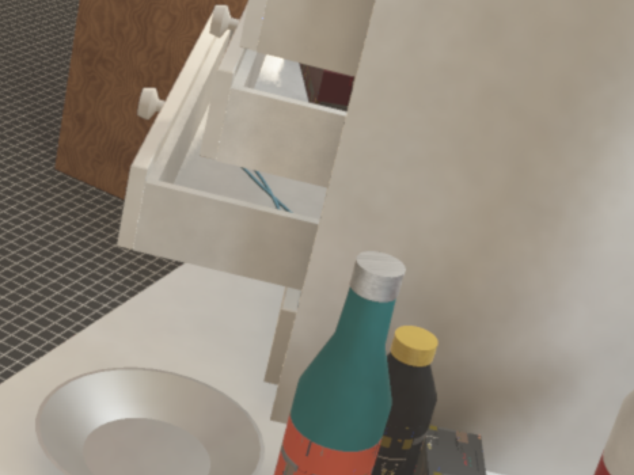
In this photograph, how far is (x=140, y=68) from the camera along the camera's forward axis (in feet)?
8.592

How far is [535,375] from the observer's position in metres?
1.000

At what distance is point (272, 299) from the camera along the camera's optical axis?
1.201 m

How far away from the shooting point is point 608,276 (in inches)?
37.74

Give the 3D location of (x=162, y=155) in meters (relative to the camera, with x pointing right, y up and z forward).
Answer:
(-0.118, 0.062, 1.033)

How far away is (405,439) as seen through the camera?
923 millimetres

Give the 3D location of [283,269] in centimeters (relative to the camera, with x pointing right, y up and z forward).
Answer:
(-2.5, -2.4, 100.8)

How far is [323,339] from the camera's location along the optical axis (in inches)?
39.45

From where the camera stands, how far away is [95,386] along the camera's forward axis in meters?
0.994

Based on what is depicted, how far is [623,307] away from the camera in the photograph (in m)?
0.969

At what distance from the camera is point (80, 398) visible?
3.219ft

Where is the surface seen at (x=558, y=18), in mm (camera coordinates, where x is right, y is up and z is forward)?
(157, 143, 880)
